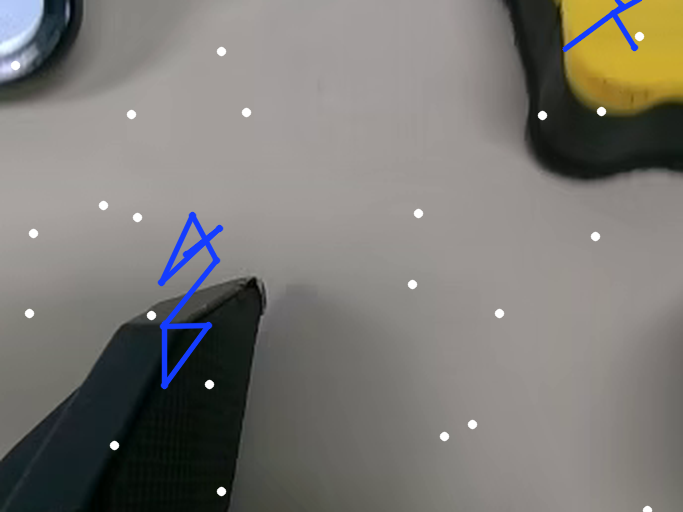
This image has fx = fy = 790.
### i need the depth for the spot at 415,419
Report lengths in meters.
approx. 0.101 m

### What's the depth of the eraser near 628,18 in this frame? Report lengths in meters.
approx. 0.109 m

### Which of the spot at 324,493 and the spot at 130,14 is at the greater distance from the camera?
the spot at 130,14

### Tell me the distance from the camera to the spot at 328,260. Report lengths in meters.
approx. 0.113 m

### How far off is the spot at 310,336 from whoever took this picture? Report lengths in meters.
approx. 0.107 m

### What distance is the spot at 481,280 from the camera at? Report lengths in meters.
approx. 0.111 m

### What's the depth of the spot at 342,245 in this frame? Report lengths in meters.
approx. 0.114 m

